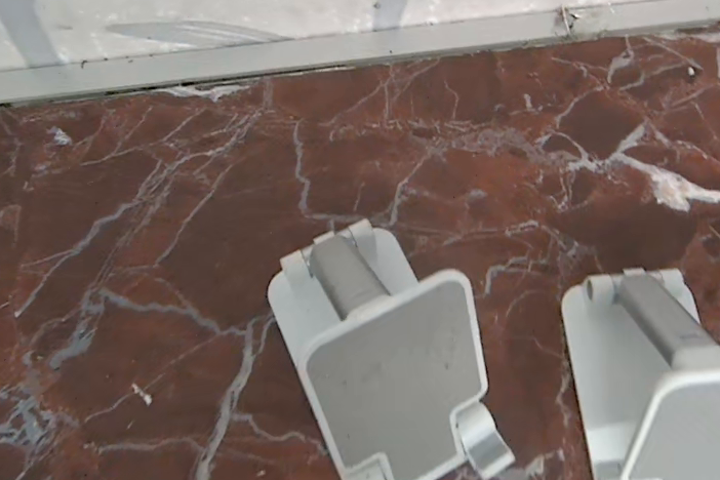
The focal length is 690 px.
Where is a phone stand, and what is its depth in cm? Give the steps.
Location: (386, 380)
Edge pixels: (311, 405), (480, 340)
Apparent size = sqrt((480 - 311)**2 + (405 - 340)**2) = 181 px
True size ~ 6.6 cm
Distance = focal length * true size / apparent size = 690 * 6.6 / 181 = 25.2 cm
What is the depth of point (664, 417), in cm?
23.6
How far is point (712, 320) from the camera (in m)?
0.34
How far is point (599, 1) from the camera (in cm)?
46.1
